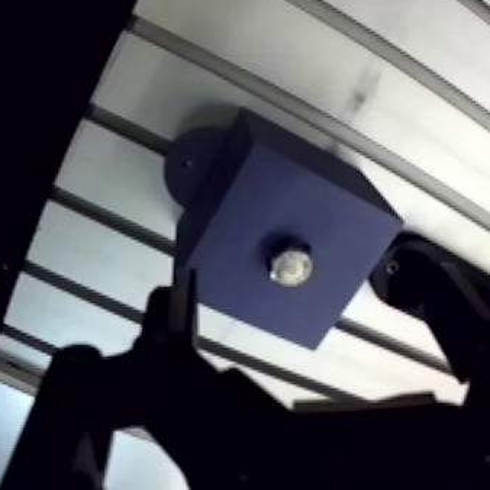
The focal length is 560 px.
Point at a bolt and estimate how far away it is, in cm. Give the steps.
Location: (290, 263)
Endpoints: (271, 267), (312, 267)
Size in the image = 312 − 271 = 41 px
Actual size ≈ 1.7 cm
Distance from the camera = focal length × actual size ÷ size in the image = 560 × 1.7 ÷ 41 = 23.2 cm
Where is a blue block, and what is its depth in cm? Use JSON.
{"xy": [237, 206], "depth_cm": 22.4}
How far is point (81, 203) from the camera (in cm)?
30.3
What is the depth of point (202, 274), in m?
0.235
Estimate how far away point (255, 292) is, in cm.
24.0
